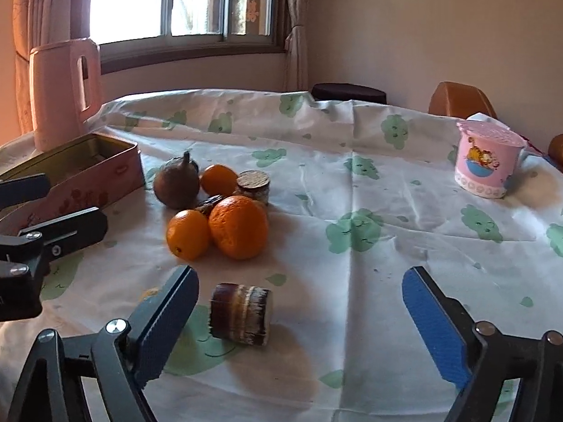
[request] Suppose the pink cartoon mug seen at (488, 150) and a cup placed at the exact middle of the image trade positions. Which way does the pink cartoon mug travel, left or right?
[reply] Left
[request] Which way would a fan aimed from the pink cartoon mug at the small orange seen at (239, 223) push the air, right or left as seen by the camera?
[reply] Left
[request] If paint floods the photo upward from the bottom, does the pink cartoon mug stay clear of it longer than the small orange seen at (239, 223)?
[reply] Yes
